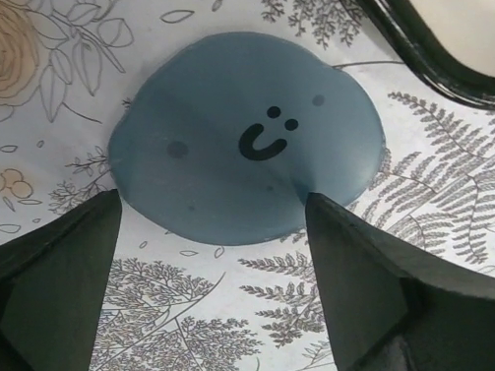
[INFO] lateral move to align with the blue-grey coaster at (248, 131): right by 0.012 meters
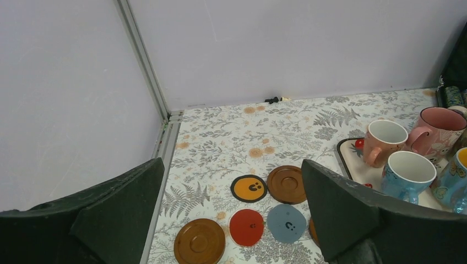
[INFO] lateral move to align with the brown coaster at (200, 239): left by 0.072 meters
